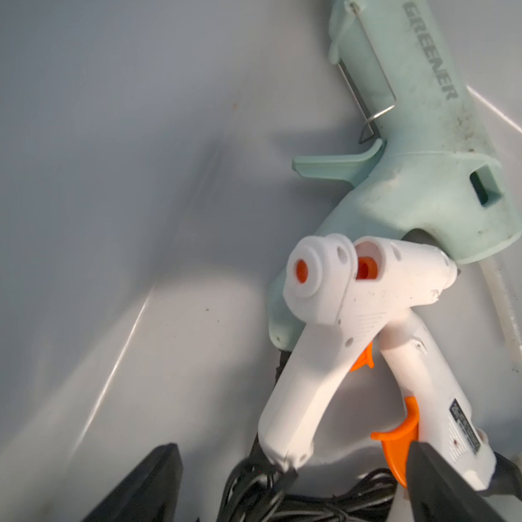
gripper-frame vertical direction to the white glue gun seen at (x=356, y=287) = Up
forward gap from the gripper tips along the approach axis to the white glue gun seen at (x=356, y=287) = 3 centimetres
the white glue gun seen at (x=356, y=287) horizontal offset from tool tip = Right: 2 centimetres
